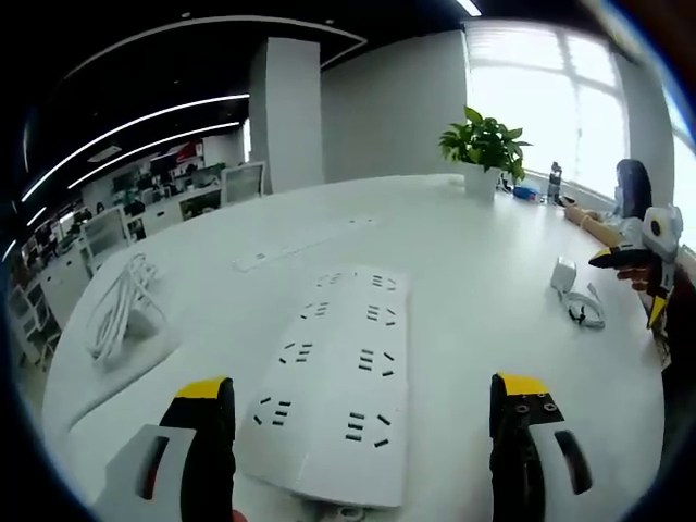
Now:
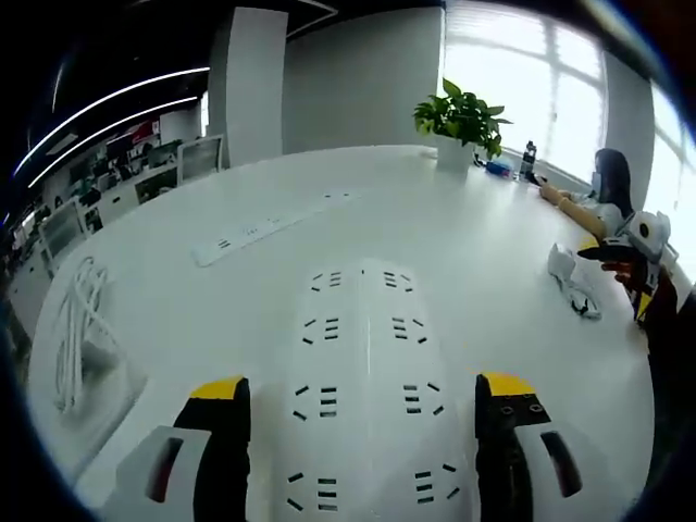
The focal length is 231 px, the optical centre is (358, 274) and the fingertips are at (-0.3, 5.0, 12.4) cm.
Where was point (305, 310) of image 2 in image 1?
[306, 299]
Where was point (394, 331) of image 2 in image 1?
[367, 313]
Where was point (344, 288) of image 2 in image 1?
[338, 284]
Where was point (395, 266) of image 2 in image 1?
[386, 272]
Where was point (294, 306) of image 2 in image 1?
[304, 302]
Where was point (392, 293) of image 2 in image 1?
[375, 290]
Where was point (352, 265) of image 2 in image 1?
[351, 269]
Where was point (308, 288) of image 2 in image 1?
[314, 285]
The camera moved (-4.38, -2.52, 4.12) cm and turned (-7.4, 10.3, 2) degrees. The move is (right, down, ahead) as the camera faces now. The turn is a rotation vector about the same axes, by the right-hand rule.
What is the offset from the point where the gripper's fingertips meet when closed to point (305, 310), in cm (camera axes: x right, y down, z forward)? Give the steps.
Same point in image 1: (306, 299)
Lens distortion: small
With the camera's turn undone = (306, 299) rotated by (7.4, -10.3, -2) degrees = (261, 272)
Parallax in x = 261 - 305 = -44 px
Pixels from centre = 261 - 358 = -97 px
Depth = (focal length * move right - pixels from centre * move ahead) / parallax = (231 * (-4.38) - (-97) * 4.12) / (-44) = (-1011.78 - (-399.64)) / (-44) = -612.14 / (-44) = 13.9 cm
Right of the camera = (x - centre x) * depth / focal length = (305 - 358) * 13.9 / 231 = -3.2 cm
Down from the camera = (y - centre y) * depth / focal length = (310 - 274) * 13.9 / 231 = 2.2 cm
Offset = (right, down, depth) - fingertips = (-3.2, 2.2, 13.9) - (-0.3, 5.0, 12.4) = (-2.9, -2.8, 1.5) cm
Between the fingers? no
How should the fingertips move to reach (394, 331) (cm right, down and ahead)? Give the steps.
Same point in image 1: (367, 313)
Lens distortion: small
With the camera's turn undone = (367, 313) rotated by (7.4, -10.3, -2) degrees = (326, 283)
Parallax in x = 326 - 394 = -68 px
Pixels from centre = 326 - 358 = -32 px
Depth = (focal length * move right - pixels from centre * move ahead) / parallax = (231 * (-4.38) - (-32) * 4.12) / (-68) = (-1011.78 - (-131.84)) / (-68) = -879.94 / (-68) = 12.9 cm
Right of the camera = (x - centre x) * depth / focal length = (394 - 358) * 12.9 / 231 = 2.0 cm
Down from the camera = (y - centre y) * depth / focal length = (331 - 274) * 12.9 / 231 = 3.2 cm
Offset = (right, down, depth) - fingertips = (2.0, 3.2, 12.9) - (-0.3, 5.0, 12.4) = (2.3, -1.8, 0.5) cm
Between the fingers? maybe
